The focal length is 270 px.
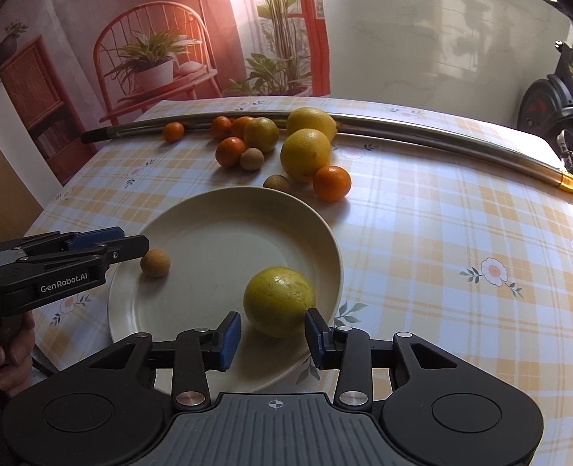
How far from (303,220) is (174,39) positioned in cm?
91.7

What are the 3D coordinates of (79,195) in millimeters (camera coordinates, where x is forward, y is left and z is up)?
(374, 350, 71)

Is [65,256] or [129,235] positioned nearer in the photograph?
[65,256]

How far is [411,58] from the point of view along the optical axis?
1.060 m

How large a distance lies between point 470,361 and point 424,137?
279mm

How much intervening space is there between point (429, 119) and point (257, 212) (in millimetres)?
345

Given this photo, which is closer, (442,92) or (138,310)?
(138,310)

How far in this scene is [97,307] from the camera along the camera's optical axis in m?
0.229

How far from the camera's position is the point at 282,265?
232 mm

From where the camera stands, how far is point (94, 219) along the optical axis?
0.323 meters

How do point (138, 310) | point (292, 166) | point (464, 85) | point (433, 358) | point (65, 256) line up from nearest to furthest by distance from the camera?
point (433, 358)
point (65, 256)
point (138, 310)
point (292, 166)
point (464, 85)

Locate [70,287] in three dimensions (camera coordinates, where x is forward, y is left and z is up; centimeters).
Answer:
(12.7, 13.0, -3.0)

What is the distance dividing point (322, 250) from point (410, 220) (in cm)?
10.2

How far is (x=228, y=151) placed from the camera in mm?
322

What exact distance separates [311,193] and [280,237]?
7.1cm

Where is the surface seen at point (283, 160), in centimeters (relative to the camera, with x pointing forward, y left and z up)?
(28.9, 0.3, 7.7)

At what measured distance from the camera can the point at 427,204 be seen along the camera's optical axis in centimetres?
26.5

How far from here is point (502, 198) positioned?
0.258 metres

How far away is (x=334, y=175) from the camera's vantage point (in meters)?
0.262

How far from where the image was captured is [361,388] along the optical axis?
0.061 metres

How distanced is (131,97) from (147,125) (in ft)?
1.722

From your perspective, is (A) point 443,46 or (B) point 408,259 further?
(A) point 443,46

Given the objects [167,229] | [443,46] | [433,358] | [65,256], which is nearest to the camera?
[433,358]
